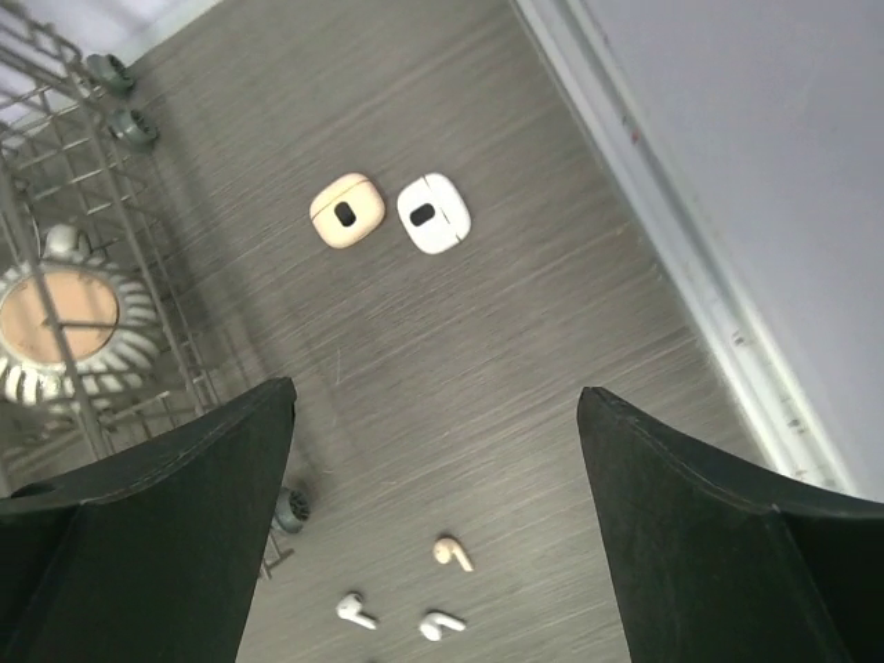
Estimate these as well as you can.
- distance, fingertips to the beige case at [351, 189]: 27 cm
